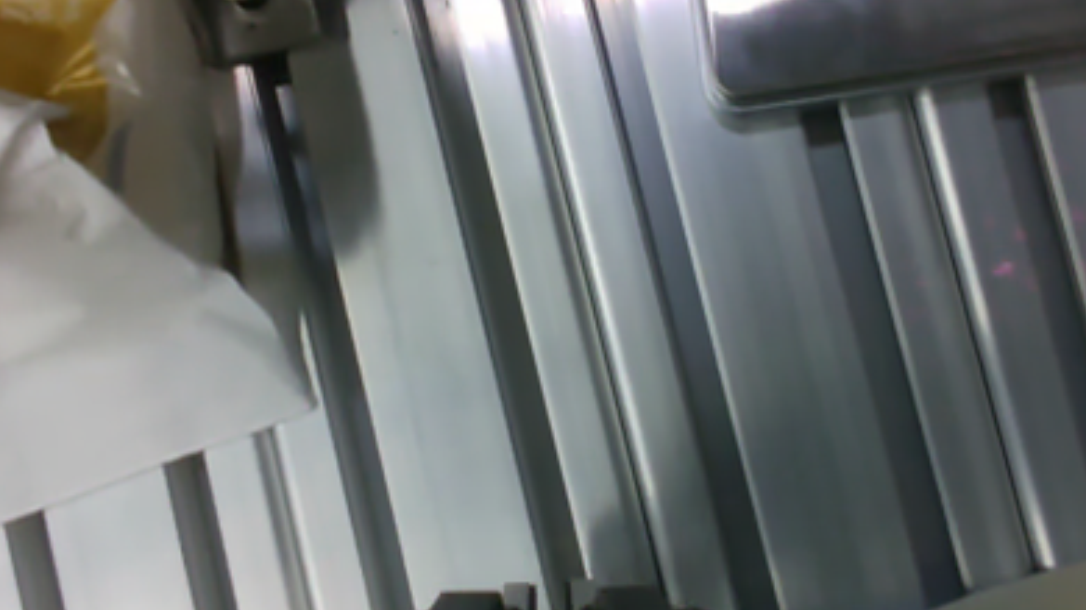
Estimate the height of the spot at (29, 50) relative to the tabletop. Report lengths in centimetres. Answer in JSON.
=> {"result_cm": 2.9}
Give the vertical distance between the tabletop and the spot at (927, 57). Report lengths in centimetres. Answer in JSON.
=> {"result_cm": 1.6}
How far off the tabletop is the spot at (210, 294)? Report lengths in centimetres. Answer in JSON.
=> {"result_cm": 1.6}
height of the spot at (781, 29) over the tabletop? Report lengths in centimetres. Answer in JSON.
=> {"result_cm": 1.9}
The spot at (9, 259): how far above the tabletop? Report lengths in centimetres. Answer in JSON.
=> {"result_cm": 4.9}
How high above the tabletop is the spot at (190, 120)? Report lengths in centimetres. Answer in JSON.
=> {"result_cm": 2.2}
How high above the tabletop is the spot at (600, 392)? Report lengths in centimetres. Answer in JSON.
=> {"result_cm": 0.0}
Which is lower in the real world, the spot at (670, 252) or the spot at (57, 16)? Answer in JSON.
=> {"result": "spot at (670, 252)"}
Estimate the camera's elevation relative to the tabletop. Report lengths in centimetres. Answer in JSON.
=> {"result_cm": 27.8}
